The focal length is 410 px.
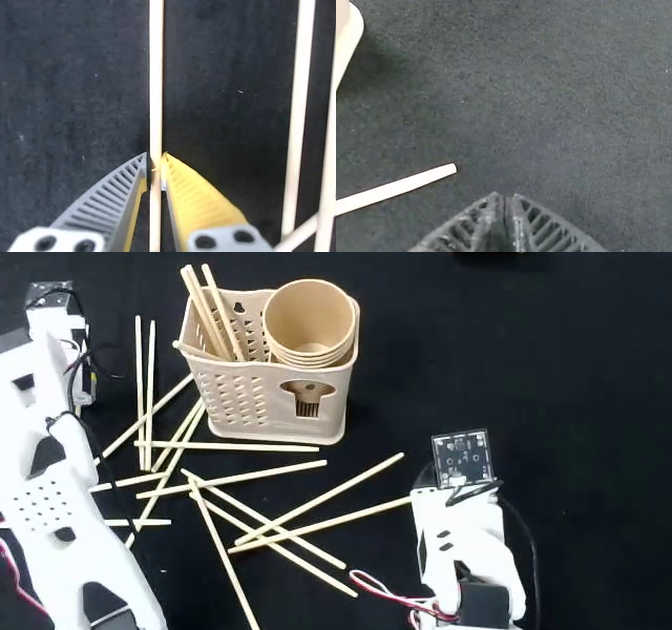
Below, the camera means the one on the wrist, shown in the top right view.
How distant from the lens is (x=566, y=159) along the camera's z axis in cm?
19.6

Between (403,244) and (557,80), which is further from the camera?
(557,80)

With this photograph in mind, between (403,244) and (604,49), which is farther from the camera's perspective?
(604,49)

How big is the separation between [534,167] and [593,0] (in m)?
0.12

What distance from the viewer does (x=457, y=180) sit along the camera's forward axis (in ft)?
0.61

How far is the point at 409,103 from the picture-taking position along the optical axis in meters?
0.20

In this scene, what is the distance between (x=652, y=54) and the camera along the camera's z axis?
23.3 centimetres

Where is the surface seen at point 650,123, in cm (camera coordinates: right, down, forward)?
(7.6, -0.2, 21.0)

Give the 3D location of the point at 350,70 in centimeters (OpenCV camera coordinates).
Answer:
(-7.3, -2.7, 20.8)

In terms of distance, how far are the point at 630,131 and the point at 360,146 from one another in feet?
0.42

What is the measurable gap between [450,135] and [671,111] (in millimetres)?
115

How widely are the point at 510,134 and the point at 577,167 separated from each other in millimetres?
36

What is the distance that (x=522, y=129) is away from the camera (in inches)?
7.93

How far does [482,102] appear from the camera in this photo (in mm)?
207

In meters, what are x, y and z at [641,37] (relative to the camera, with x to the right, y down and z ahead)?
(0.079, -0.051, 0.238)

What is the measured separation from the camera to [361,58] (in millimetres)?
212

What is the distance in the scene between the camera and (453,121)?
200mm

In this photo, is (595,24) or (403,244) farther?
(595,24)

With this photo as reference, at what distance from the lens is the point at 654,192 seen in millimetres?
192
